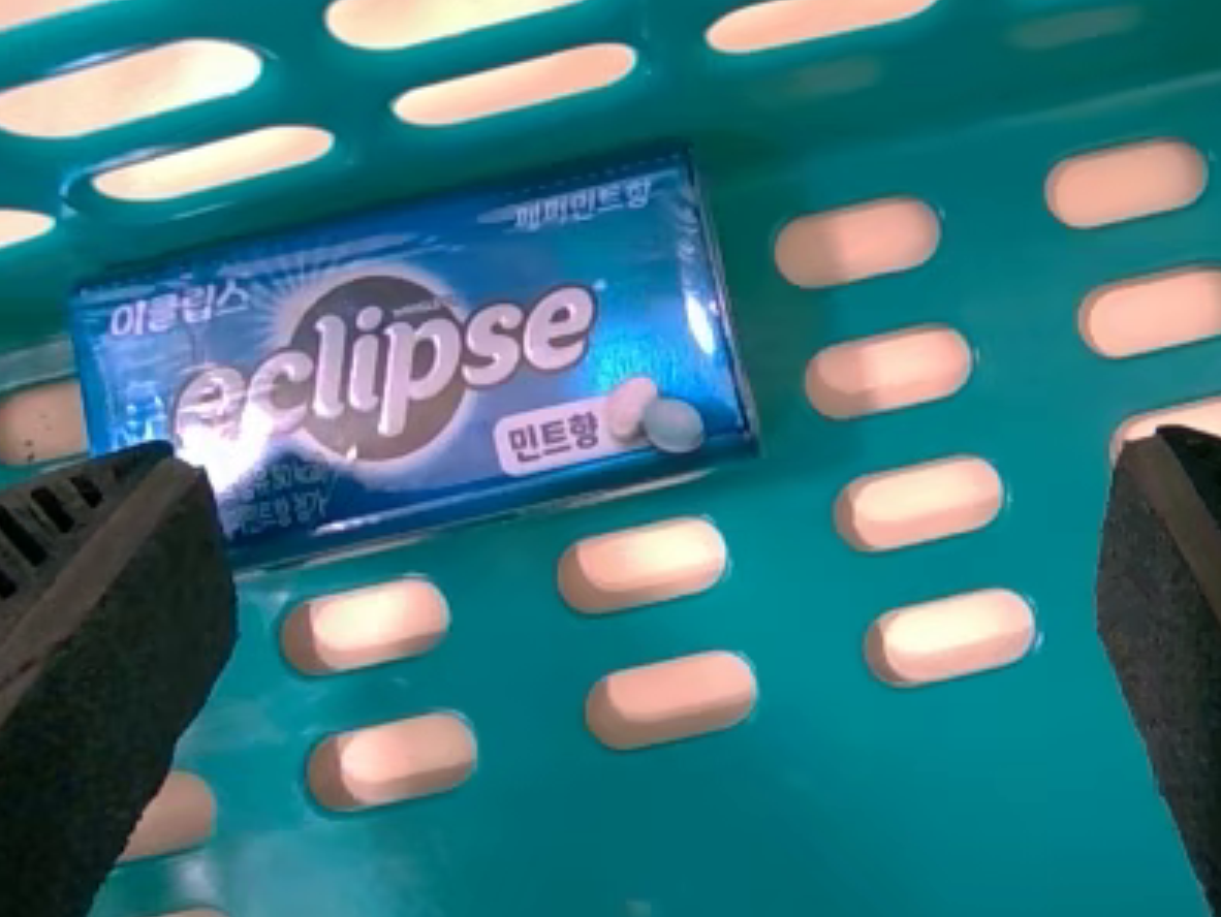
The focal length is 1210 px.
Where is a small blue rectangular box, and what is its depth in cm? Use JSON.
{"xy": [506, 345], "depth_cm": 13.9}
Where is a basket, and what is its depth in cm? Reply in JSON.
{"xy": [1207, 35], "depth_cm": 15.5}
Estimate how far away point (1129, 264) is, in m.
0.162
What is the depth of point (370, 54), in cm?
11.5
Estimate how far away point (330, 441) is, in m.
0.139
